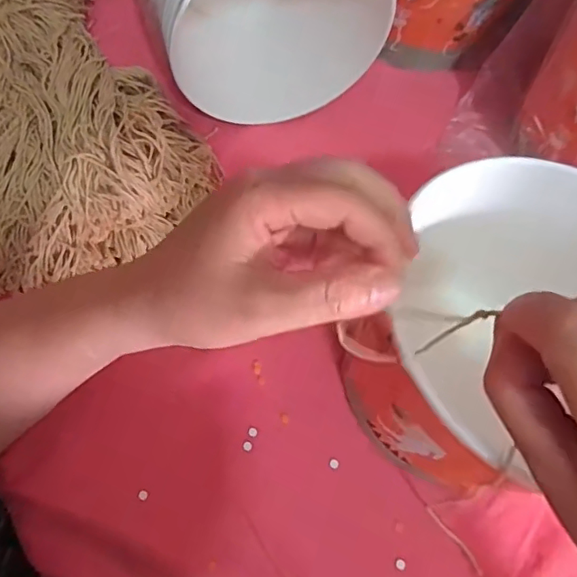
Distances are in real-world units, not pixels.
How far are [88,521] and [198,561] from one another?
0.068m

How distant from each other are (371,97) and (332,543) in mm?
360

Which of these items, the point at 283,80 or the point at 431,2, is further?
the point at 283,80

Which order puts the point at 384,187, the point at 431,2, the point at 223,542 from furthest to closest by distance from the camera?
the point at 431,2 > the point at 223,542 > the point at 384,187

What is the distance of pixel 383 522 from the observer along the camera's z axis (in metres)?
0.352

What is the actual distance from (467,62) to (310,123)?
0.513 feet

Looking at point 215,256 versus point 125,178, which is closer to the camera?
point 215,256

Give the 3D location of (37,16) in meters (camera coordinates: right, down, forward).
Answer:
(-0.196, -0.213, 0.374)

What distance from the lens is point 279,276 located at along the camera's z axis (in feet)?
0.678

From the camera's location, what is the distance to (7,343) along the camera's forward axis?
24.2 cm

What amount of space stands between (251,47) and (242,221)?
38.0 centimetres

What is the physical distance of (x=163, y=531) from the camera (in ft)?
1.068

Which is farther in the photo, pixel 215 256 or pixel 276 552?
pixel 276 552

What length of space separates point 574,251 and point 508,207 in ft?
0.140

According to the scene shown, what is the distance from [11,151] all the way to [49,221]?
0.059 meters

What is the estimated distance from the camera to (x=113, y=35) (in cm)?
47.7

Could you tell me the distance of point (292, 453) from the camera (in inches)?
14.10

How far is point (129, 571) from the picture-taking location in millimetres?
316

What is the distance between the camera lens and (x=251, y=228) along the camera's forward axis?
209 mm

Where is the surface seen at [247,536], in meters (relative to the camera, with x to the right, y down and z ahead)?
(-0.027, 0.142, 0.334)

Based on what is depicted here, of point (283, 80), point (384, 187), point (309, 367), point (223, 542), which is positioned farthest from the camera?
point (283, 80)

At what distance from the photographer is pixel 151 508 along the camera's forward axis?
329 millimetres

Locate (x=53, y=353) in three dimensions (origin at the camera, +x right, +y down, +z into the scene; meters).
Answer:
(-0.111, 0.030, 0.243)
